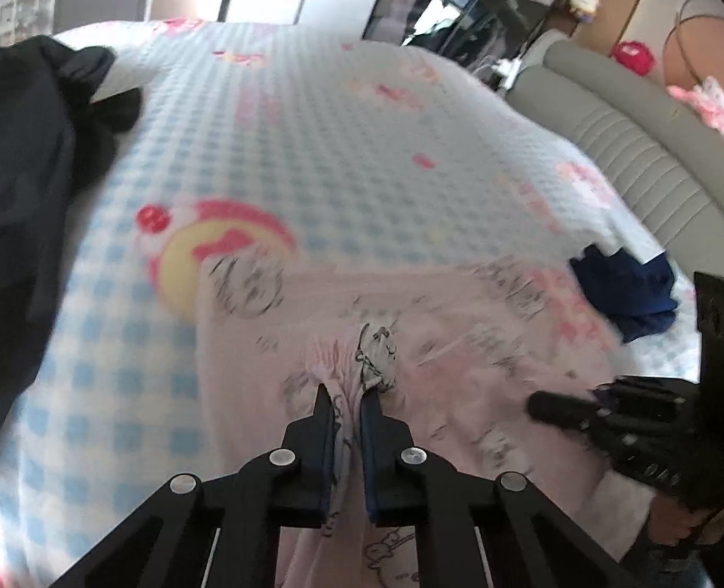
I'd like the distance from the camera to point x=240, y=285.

The depth is 18.5cm.

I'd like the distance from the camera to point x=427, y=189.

The depth is 37.3cm.

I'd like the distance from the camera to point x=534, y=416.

The depth is 17.6cm.

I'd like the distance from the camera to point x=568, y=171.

The depth is 61.7cm.

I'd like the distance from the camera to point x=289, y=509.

The depth is 6.3cm.

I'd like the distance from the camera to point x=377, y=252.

The depth is 26.4cm.

